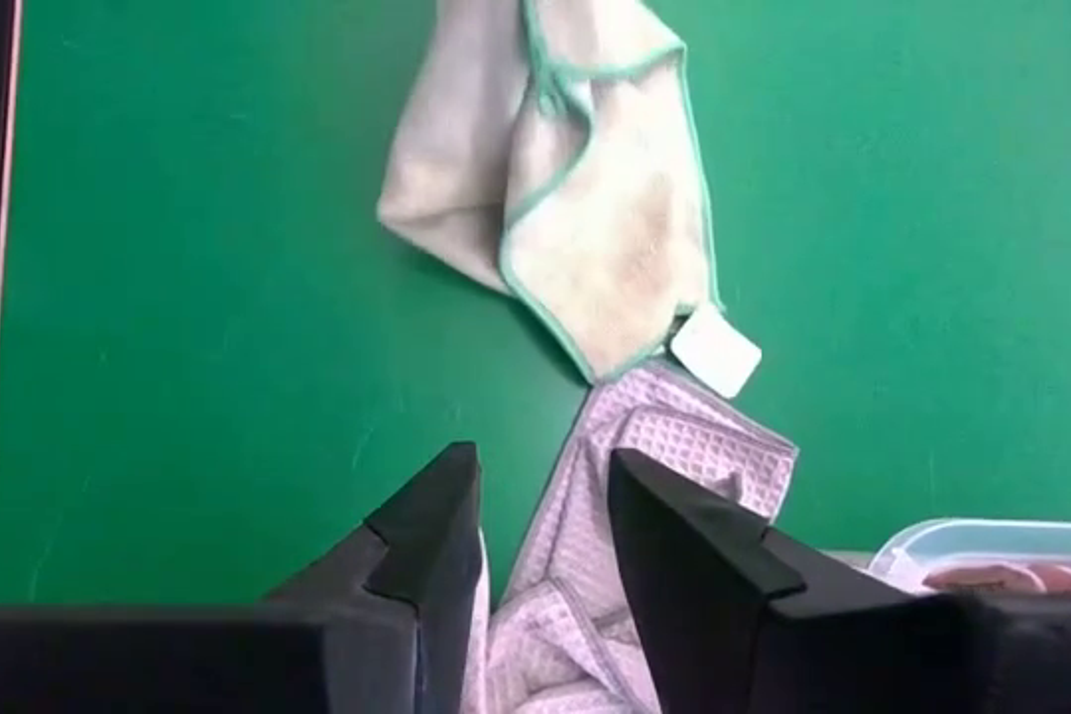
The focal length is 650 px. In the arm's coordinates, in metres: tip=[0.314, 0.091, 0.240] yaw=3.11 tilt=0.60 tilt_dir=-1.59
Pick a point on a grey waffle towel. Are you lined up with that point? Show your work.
Grey waffle towel: at (586, 522)
Spot straight below the gripper: (503, 503)
Offset right in the image ≈ 0.041 m
Offset up in the image ≈ -0.010 m
Image right, in the arm's axes = (cos(yaw), sin(yaw)) = (cos(3.11), sin(3.11)) = (-1.000, 0.032)
Image up, in the arm's axes = (-sin(yaw), cos(yaw)) = (-0.032, -1.000)
Move = offset right × image right + offset up × image up = 0.041 × (-1.000, 0.032) + (-0.010) × (-0.032, -1.000) = (-0.041, 0.011) m
Goal = tip + move = (0.314, 0.091) + (-0.041, 0.011) = (0.273, 0.102) m
Distance to move = √((-0.041)² + 0.011²) = 0.042 m
Lined up (within 0.02 m)? 0.042 ≥ 0.02, so no
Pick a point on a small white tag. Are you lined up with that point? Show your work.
Small white tag: at (716, 356)
Spot straight below the gripper: (503, 503)
Offset right in the image ≈ 0.117 m
Offset up in the image ≈ 0.080 m
Image right, in the arm's axes = (cos(yaw), sin(yaw)) = (cos(3.11), sin(3.11)) = (-1.000, 0.032)
Image up, in the arm's axes = (-sin(yaw), cos(yaw)) = (-0.032, -1.000)
Move = offset right × image right + offset up × image up = 0.117 × (-1.000, 0.032) + 0.080 × (-0.032, -1.000) = (-0.120, -0.076) m
Goal = tip + move = (0.314, 0.091) + (-0.120, -0.076) = (0.194, 0.015) m
Distance to move = √((-0.120)² + (-0.076)²) = 0.142 m
Lined up (within 0.02 m)? 0.142 ≥ 0.02, so no
